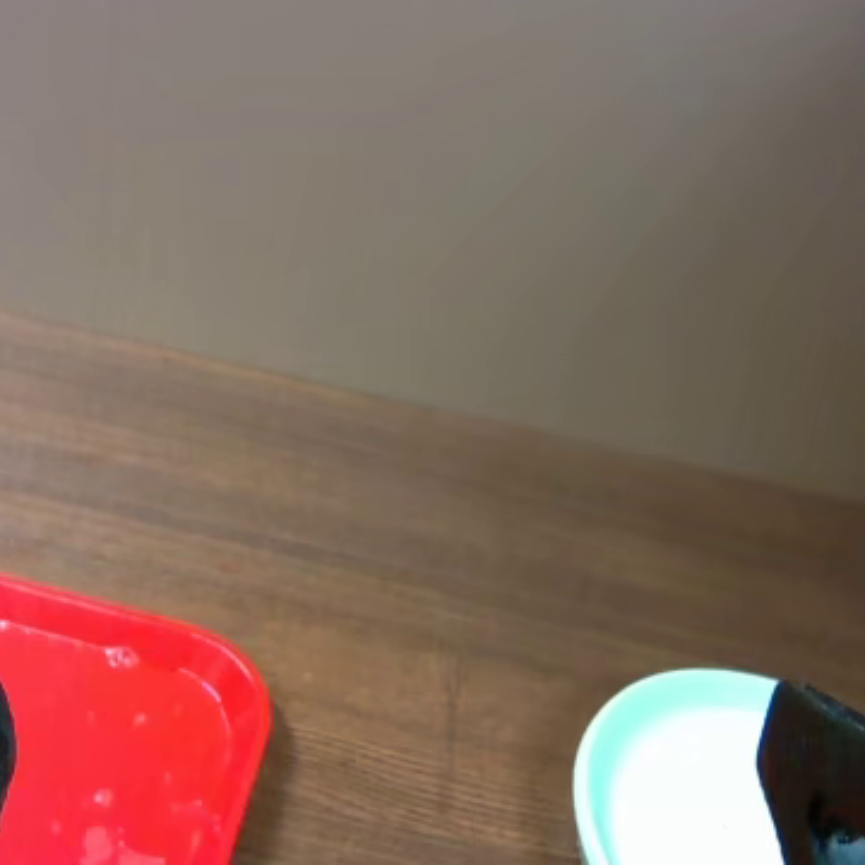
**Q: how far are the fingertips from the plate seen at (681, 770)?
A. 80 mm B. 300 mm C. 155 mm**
B. 300 mm

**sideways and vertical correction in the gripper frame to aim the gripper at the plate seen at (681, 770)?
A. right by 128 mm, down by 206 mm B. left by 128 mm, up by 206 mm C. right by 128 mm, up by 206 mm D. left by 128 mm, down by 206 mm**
A. right by 128 mm, down by 206 mm

